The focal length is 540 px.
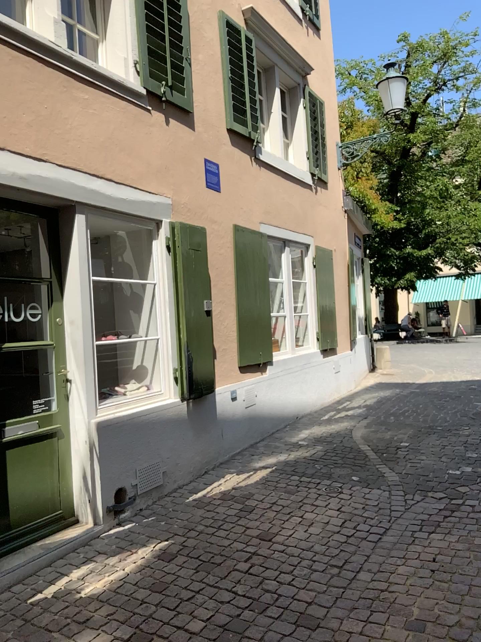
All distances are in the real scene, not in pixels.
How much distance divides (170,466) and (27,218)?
2.22m

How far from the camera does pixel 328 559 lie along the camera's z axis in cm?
315

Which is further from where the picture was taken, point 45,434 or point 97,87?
point 97,87

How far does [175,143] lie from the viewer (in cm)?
494

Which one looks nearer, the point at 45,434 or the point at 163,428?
the point at 45,434

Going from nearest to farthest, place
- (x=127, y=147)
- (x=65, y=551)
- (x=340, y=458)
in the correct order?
(x=65, y=551)
(x=127, y=147)
(x=340, y=458)

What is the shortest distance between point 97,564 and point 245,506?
118 cm

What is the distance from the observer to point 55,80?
357 centimetres

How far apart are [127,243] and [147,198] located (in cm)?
53

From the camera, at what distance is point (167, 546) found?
11.1 feet

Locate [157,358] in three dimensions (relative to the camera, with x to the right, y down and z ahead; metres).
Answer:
(-0.71, 0.34, 4.57)

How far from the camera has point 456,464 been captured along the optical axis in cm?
462

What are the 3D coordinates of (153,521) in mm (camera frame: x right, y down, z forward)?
(-621, 1417, 3762)

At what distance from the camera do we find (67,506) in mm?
3689

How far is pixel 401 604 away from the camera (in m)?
2.64

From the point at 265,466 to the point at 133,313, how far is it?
1.82 metres

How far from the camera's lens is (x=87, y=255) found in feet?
12.4

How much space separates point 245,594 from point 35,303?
247cm

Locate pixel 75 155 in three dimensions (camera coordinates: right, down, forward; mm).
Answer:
(-1142, -1122, 3688)

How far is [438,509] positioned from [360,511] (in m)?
0.53

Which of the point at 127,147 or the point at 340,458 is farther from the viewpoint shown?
the point at 340,458

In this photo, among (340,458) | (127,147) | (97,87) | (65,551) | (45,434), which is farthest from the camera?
(340,458)

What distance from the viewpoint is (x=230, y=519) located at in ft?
12.4
